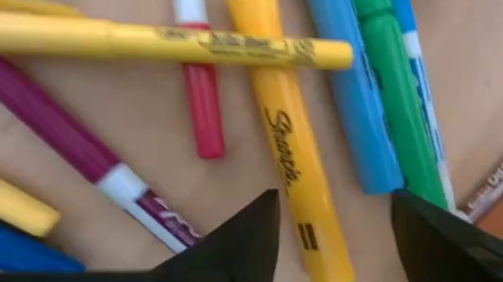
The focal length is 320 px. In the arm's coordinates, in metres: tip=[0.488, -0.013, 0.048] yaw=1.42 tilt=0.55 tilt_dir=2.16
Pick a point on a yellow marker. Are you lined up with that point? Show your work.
Yellow marker: pixel (285, 163)
Where the gripper would land: (311, 201)
Gap right in the image: about -0.009 m
Gap up in the image: about 0.015 m
Image right, in the arm's axes = (cos(yaw), sin(yaw)) = (cos(1.42), sin(1.42)) = (0.150, 0.989)
Image up, in the arm's axes = (-sin(yaw), cos(yaw)) = (-0.989, 0.150)
Move = gap right * image right + gap up * image up = -0.009 * (0.150, 0.989) + 0.015 * (-0.989, 0.150) = (-0.016, -0.007) m
Target = tip + move = (0.488, -0.013) + (-0.016, -0.007) = (0.472, -0.020) m
Length of the move = sqrt((-0.016)^2 + (-0.007)^2) = 0.017 m
Lined up (within 0.02 m)? 0.017 < 0.02, so yes
